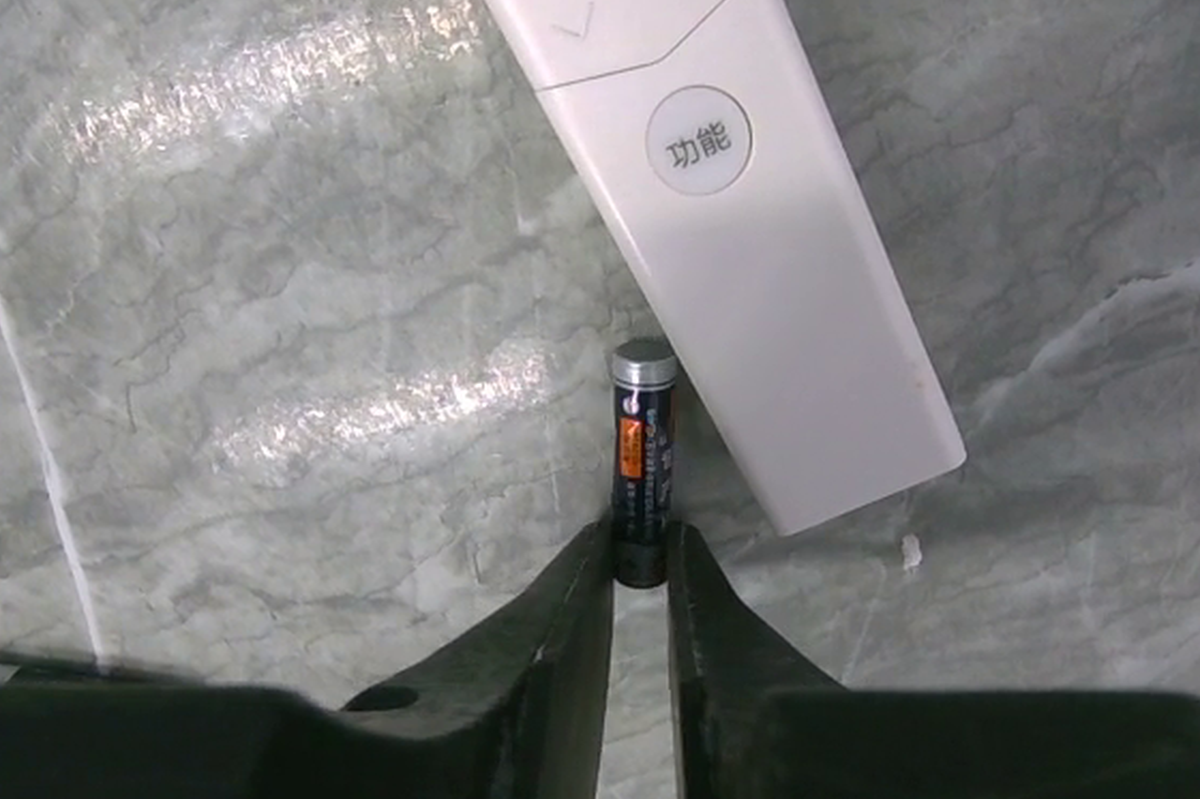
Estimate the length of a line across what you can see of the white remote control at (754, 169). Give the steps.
Physical span ~ 2.8 cm
Endpoints: (617, 243), (832, 128)
Span in pixels = sqrt((832 - 617)**2 + (243 - 128)**2) = 244 px
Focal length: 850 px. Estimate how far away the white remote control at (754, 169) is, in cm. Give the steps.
Depth = focal length * physical span / span in pixels = 850 * 2.8 / 244 = 9.8 cm
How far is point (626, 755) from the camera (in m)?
0.176
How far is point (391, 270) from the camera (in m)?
0.130
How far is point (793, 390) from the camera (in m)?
0.109
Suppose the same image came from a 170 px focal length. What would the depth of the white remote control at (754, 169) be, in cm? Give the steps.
Depth = focal length * physical span / span in pixels = 170 * 2.8 / 244 = 2.0 cm
